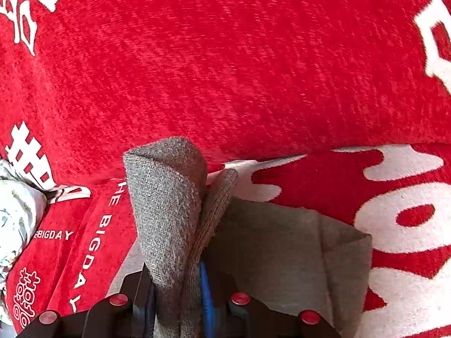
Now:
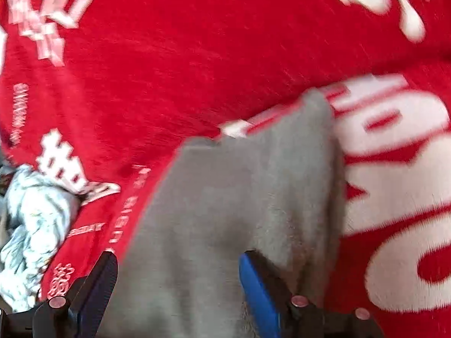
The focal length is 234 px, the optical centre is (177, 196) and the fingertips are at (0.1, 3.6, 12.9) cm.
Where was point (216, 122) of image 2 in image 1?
[223, 160]
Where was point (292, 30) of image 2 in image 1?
[357, 86]
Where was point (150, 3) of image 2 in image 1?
out of view
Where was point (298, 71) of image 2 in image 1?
[344, 133]
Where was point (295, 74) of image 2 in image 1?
[339, 135]
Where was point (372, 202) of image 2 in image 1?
[387, 313]
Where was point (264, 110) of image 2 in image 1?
[284, 158]
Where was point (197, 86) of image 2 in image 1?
[209, 121]
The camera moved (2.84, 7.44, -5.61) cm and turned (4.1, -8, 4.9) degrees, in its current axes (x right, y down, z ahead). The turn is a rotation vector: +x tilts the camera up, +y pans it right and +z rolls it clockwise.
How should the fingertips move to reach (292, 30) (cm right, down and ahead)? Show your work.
Match in image 1: (357, 86)
Lens distortion: too large to triangulate
Estimated depth ≈ 15.7 cm
Right of the camera ≈ 10.7 cm
Down from the camera ≈ -15.5 cm
Offset = (right, down, depth) − fingertips = (10.7, -15.5, 15.7) − (0.1, 3.6, 12.9) = (10.6, -19.1, 2.8) cm
Would closing now pinch that exact spot? no
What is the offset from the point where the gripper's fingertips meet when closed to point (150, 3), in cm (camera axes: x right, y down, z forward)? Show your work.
Match in image 1: out of view, so can't triangulate
Estimated depth ≈ 19.8 cm
Right of the camera ≈ -3.1 cm
Down from the camera ≈ -22.0 cm
Offset = (right, down, depth) − fingertips = (-3.1, -22.0, 19.8) − (0.1, 3.6, 12.9) = (-3.2, -25.6, 6.9) cm
Would closing now pinch that exact spot? no
